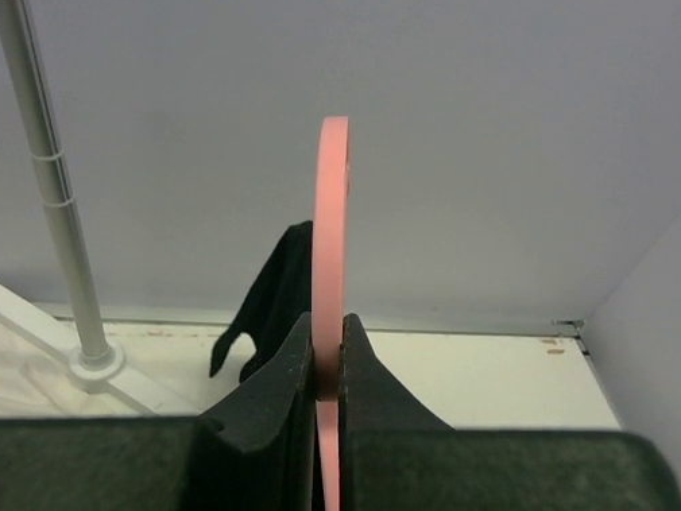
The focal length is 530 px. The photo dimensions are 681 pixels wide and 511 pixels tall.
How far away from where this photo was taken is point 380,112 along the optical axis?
0.535 meters

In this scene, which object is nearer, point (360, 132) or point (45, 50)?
point (45, 50)

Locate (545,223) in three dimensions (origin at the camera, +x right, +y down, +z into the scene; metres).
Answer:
(0.266, -0.042, 0.674)

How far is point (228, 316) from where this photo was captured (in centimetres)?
69.0

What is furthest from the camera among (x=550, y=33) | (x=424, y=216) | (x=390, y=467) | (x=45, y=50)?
(x=424, y=216)

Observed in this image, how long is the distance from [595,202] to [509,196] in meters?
0.122

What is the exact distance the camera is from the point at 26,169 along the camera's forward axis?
0.533m

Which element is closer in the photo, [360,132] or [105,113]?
[105,113]

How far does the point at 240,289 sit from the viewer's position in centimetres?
68.4

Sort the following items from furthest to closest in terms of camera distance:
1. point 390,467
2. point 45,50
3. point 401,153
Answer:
point 401,153 → point 45,50 → point 390,467

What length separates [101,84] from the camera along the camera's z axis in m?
0.481

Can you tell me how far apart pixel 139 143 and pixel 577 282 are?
2.037 feet

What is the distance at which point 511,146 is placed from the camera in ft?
1.911

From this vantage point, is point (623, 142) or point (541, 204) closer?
point (623, 142)

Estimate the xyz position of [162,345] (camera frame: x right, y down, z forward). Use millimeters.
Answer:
(-213, 108, 633)

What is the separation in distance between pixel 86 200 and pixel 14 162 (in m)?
0.074

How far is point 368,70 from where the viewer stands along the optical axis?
0.503 meters

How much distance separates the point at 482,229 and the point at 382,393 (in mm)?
604

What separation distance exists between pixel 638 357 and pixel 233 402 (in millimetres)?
791

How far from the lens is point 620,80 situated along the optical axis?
0.541 m

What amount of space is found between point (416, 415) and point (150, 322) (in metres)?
0.626

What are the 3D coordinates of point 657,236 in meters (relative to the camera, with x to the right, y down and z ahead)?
(0.443, -0.027, 0.717)

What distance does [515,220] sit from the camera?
664 mm
